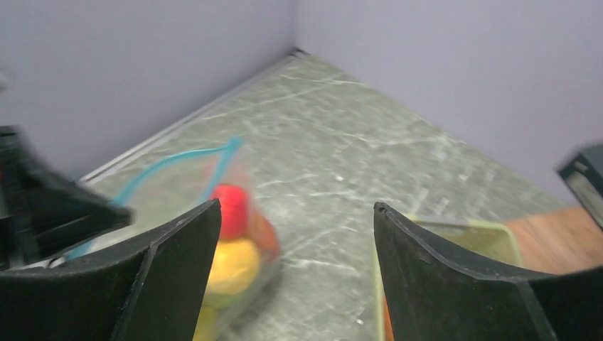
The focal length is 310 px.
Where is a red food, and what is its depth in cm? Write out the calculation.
Location: (231, 195)
Edges: (229, 185), (229, 239)
Size in pixels = 239 - 185 = 54 px
Actual size ~ 6.5 cm
Depth = focal length * actual size / size in pixels = 310 * 6.5 / 54 = 37.3 cm
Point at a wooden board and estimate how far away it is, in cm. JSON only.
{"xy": [559, 234], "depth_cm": 54.1}
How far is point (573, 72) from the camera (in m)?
0.470
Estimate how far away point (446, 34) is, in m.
0.574
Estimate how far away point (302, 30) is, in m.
0.837
